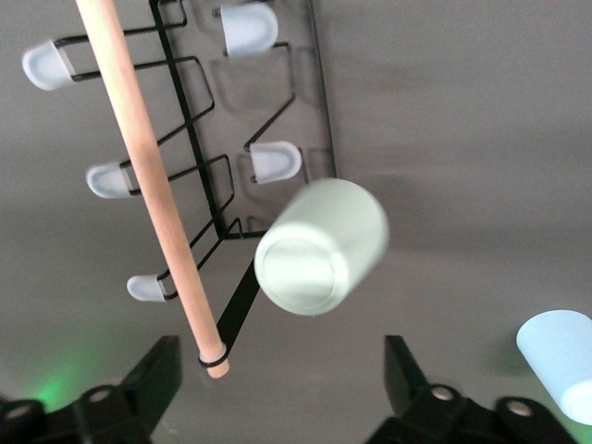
Could you estimate how far the pale green plastic tumbler near <318, 244> is from the camera? (Unit: inches)
Answer: Around 7.8 in
Locate the light blue tumbler and estimate the distance from the camera (inches).
Answer: <554, 361>, 13.0 in
